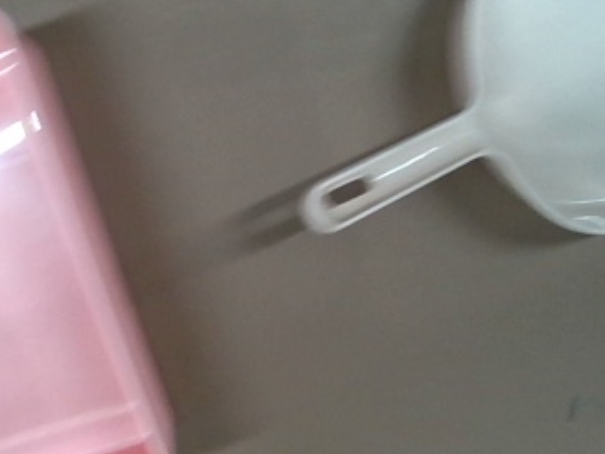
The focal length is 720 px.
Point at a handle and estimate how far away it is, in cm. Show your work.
Pixel: (360, 189)
Edge pixels: (302, 219), (477, 131)
Apparent size = sqrt((477 - 302)**2 + (219 - 131)**2) = 196 px
Actual size ~ 13.2 cm
Depth = focal length * actual size / apparent size = 720 * 13.2 / 196 = 48.5 cm
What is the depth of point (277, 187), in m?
0.511
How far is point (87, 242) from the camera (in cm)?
49.9
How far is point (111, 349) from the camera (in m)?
0.516
